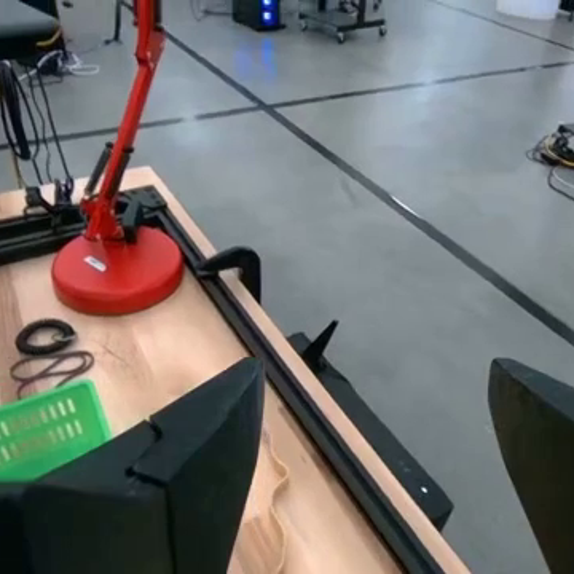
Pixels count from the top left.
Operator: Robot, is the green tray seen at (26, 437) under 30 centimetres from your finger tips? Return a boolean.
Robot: False
